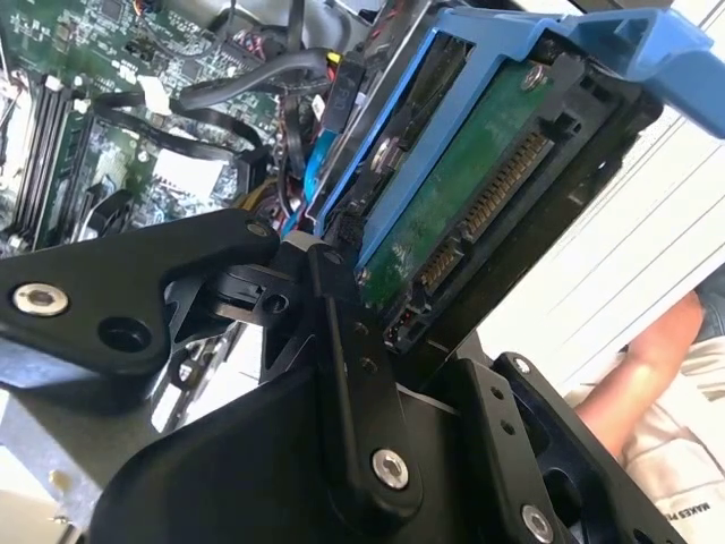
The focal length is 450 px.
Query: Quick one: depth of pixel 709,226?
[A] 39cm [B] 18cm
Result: [A]
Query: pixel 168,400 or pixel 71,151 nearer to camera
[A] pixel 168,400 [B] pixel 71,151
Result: [B]
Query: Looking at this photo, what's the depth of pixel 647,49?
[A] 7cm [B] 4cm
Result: [A]
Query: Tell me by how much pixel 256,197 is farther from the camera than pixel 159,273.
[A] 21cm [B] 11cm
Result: [A]
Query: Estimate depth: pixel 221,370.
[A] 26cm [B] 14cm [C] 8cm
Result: [A]
